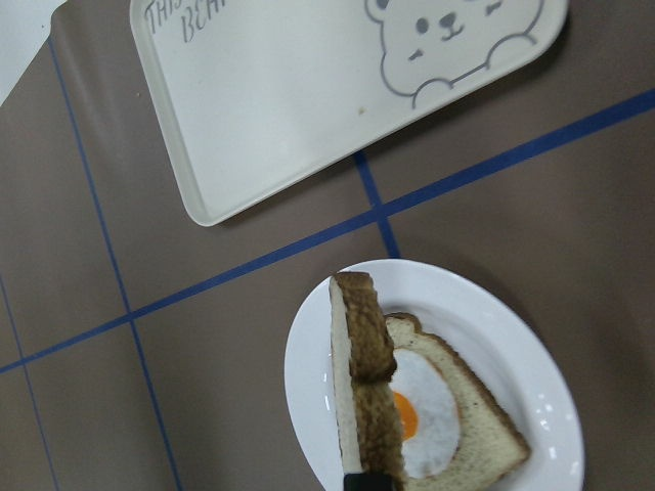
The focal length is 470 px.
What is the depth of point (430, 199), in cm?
34.0
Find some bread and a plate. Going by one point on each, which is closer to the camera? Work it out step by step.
Bread: pixel (369, 427), depth ≈ 12.4 cm
Plate: pixel (501, 348), depth ≈ 29.3 cm
Compare the depths: 12.4 < 29.3
Closer: bread
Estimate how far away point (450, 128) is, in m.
0.325
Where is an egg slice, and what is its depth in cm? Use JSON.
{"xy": [426, 404], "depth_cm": 33.1}
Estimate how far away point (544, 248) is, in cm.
29.8
